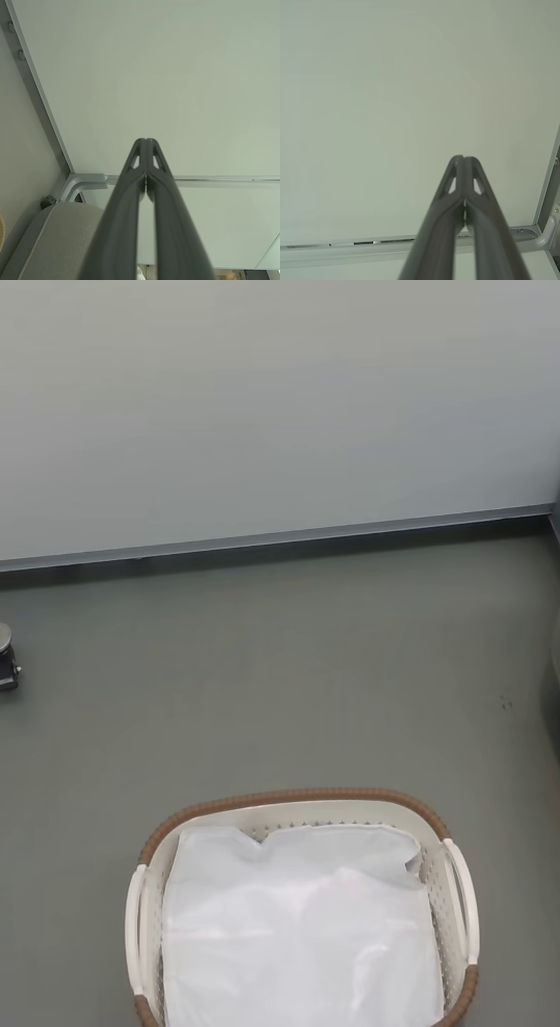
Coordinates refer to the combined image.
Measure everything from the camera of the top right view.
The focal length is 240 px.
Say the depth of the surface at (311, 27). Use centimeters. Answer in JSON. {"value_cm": 65.5}
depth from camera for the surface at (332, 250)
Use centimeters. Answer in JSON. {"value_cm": 98.5}
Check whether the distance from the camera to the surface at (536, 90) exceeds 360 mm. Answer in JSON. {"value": true}
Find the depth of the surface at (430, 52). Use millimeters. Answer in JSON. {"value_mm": 680}
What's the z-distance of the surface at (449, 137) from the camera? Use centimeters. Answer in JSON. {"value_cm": 79.7}
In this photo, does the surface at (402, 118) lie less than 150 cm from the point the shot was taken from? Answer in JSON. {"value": true}
